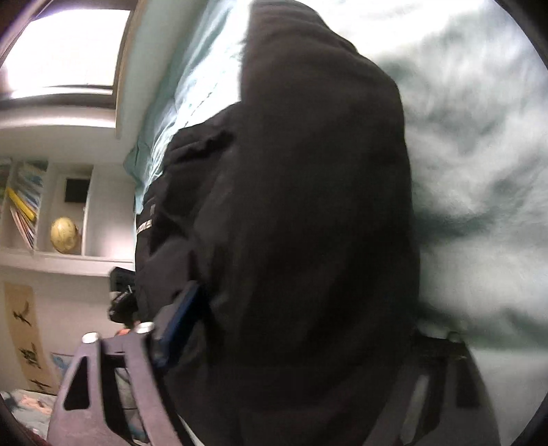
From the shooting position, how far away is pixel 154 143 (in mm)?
594

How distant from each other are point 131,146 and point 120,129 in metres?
0.155

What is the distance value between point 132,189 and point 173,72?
1.068 m

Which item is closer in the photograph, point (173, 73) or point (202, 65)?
point (202, 65)

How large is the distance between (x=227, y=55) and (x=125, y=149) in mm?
985

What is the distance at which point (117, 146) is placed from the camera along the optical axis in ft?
2.708

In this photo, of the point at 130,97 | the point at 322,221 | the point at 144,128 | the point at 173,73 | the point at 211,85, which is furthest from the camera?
the point at 144,128

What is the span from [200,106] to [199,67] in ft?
0.474

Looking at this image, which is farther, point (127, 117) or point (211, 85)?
point (127, 117)

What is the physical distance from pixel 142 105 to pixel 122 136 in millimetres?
255

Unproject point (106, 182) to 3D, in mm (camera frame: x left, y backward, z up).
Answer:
(1141, -1086, 289)

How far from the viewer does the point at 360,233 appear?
0.217 feet

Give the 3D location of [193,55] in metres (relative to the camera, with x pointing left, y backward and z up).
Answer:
(0.183, -0.345, 0.388)

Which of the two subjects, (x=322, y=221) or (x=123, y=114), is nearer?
(x=322, y=221)

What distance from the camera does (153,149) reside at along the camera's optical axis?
0.589 m

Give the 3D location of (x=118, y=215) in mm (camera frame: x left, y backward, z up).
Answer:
(1029, -1120, 55)

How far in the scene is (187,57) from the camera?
36.8 cm

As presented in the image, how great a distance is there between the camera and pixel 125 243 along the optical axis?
1109mm

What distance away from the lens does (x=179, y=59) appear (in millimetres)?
396

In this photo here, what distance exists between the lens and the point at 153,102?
0.613m

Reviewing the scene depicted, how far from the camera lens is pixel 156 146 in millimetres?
538

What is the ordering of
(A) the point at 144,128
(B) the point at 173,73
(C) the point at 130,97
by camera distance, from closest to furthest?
(B) the point at 173,73 → (C) the point at 130,97 → (A) the point at 144,128

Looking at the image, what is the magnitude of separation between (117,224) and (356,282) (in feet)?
4.843
